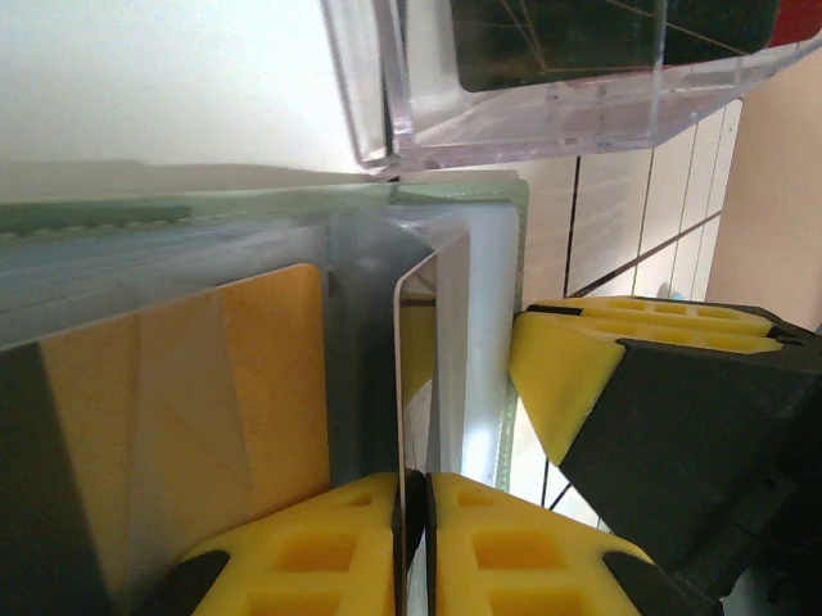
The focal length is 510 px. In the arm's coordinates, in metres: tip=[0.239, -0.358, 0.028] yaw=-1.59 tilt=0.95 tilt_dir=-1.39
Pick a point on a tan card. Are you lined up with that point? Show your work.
Tan card: pixel (193, 411)
Going straight down, the gripper lands at: (373, 476)
Gap right in the picture ≈ -0.035 m
Gap up in the picture ≈ 0.030 m
Picture right, in the arm's axes = (cos(yaw), sin(yaw)) = (cos(-1.59), sin(-1.59)) = (-0.019, -1.000)
Picture up, in the arm's axes = (-sin(yaw), cos(yaw)) = (1.000, -0.019)
Move = gap right × picture right + gap up × picture up = -0.035 × (-0.019, -1.000) + 0.030 × (1.000, -0.019) = (0.031, 0.034) m
Goal = tip + move = (0.239, -0.358) + (0.031, 0.034) = (0.270, -0.324) m
Length of the move = √(0.031² + 0.034²) = 0.046 m
Lined up (within 0.02 m)? 0.046 ≥ 0.02, so no
